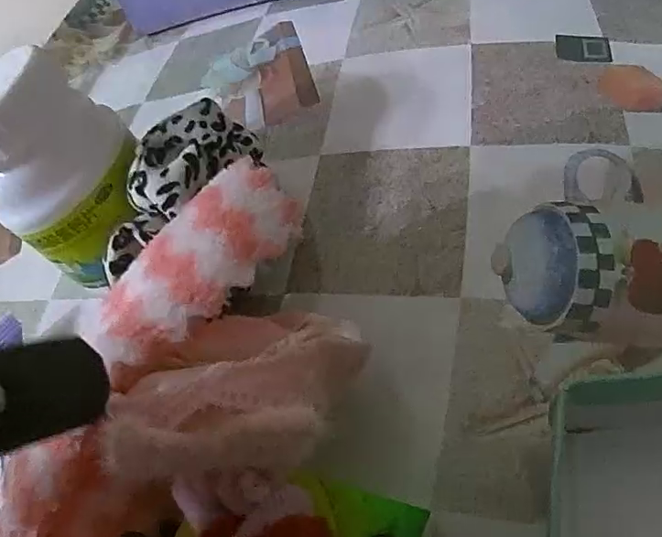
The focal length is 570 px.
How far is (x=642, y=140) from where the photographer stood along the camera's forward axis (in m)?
0.18

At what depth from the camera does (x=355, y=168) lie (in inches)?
8.67

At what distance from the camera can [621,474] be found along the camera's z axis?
12.6 cm

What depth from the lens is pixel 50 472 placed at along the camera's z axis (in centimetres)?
11.3

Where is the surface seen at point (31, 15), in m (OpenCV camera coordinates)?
(-0.274, -0.268, 0.460)

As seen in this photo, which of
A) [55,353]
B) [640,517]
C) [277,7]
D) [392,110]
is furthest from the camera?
[277,7]

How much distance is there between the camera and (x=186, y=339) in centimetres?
12.4

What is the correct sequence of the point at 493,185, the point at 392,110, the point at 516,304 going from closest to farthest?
the point at 516,304
the point at 493,185
the point at 392,110

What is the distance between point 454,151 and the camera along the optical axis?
20.9 centimetres

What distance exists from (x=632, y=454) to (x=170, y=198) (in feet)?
0.50

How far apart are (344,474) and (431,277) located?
0.07 metres

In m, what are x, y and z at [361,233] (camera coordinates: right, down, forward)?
(0.011, -0.013, 0.201)

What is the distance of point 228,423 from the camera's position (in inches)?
4.18

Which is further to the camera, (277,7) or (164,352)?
(277,7)

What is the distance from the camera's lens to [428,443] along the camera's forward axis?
152mm

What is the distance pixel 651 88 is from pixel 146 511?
0.24 meters

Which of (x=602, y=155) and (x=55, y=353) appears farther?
(x=602, y=155)

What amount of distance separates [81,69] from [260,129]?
19.9 cm

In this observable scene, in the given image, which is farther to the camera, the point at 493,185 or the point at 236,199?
the point at 493,185

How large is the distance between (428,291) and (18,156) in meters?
0.14

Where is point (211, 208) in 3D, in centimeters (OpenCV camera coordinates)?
(-3.0, -1.6, 14.4)

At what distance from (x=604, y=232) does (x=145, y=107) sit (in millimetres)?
250

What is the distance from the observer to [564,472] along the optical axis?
0.428 feet
